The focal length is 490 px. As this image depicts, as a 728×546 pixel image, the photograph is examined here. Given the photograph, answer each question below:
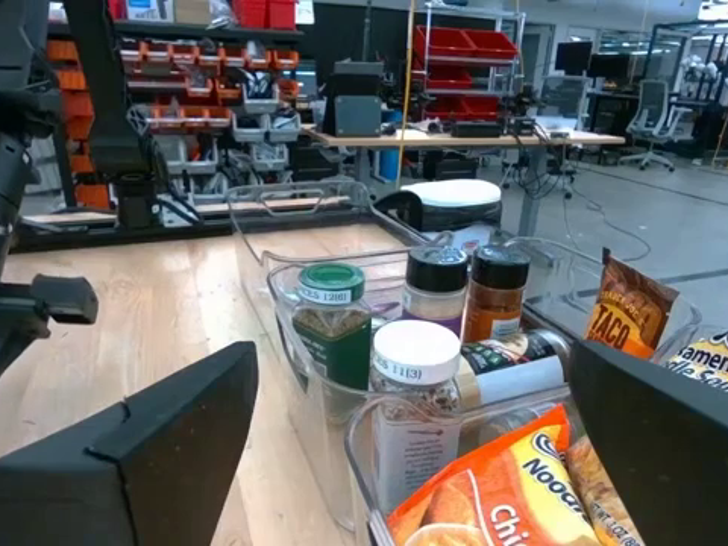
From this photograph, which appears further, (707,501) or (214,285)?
(214,285)

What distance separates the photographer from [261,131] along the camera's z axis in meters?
2.232

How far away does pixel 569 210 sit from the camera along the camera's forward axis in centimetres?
412.8

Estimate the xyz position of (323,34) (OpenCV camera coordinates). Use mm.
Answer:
(-394, -2335, 4787)

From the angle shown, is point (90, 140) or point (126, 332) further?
point (90, 140)

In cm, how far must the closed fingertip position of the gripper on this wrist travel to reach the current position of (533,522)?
12.2

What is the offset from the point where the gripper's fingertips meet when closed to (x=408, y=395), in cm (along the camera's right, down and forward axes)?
(1.1, 4.0, 12.8)

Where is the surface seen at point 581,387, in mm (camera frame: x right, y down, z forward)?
(45, 24, 102)

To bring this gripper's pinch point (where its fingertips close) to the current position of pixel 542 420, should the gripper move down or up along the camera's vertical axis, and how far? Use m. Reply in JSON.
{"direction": "down", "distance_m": 0.051}

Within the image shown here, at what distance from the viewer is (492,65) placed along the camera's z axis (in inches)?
181.07

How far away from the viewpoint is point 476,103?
12.685ft

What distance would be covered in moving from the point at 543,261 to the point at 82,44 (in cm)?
278.9

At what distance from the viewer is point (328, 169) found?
348.3 cm

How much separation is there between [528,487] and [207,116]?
232.1cm

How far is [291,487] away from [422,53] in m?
4.165

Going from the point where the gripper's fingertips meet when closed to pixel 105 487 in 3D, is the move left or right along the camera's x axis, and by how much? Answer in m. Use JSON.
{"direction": "left", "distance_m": 0.040}

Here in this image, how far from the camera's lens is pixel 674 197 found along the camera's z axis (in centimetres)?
455.6

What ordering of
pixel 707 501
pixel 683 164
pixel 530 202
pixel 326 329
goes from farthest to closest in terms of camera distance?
pixel 683 164, pixel 530 202, pixel 326 329, pixel 707 501

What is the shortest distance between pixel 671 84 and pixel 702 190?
3.910 feet

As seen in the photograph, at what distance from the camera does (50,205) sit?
8.567 feet

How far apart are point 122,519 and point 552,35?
234.34 inches

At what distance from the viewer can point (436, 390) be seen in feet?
0.778

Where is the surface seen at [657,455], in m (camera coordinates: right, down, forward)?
(0.047, 0.030, 0.078)

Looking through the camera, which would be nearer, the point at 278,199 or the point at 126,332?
the point at 126,332

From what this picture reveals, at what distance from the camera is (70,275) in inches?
23.07

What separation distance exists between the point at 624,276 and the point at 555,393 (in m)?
0.091

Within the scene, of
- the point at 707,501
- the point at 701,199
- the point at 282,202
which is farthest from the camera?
the point at 701,199
